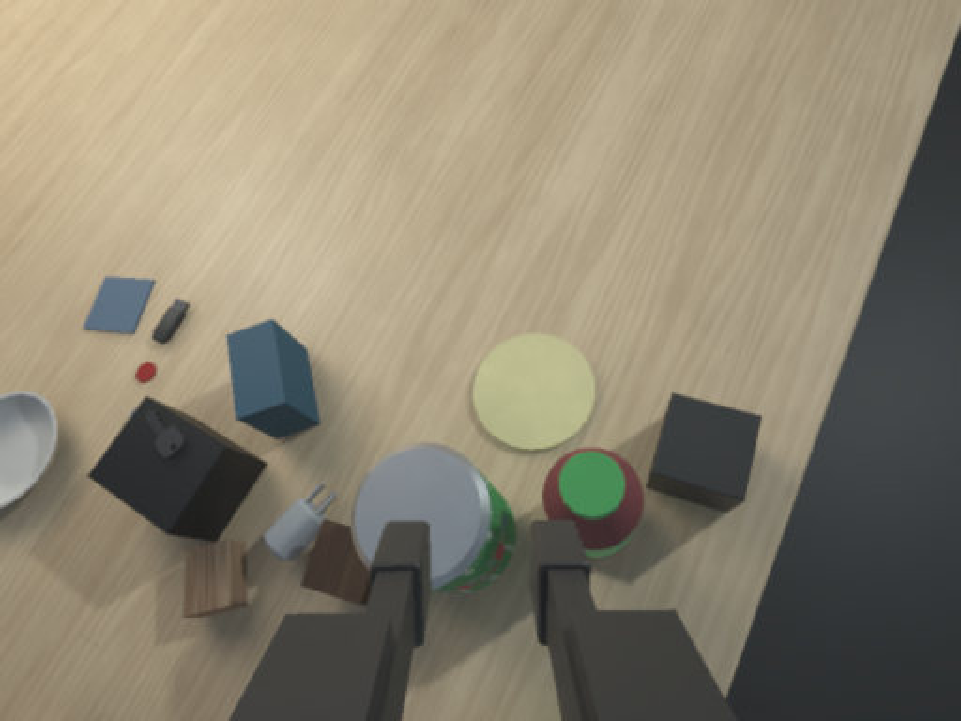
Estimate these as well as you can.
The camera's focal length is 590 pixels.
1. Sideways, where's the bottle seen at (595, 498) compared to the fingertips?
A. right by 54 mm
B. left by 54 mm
A. right by 54 mm
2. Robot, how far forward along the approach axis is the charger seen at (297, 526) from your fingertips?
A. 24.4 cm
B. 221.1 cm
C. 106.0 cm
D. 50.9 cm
A. 24.4 cm
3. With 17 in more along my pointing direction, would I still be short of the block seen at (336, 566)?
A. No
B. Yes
A. No
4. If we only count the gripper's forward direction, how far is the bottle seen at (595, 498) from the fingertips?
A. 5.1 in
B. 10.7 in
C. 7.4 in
A. 5.1 in
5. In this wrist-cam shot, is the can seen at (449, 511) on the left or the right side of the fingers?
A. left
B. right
A. left
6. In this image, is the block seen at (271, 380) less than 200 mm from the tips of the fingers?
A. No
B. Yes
A. No
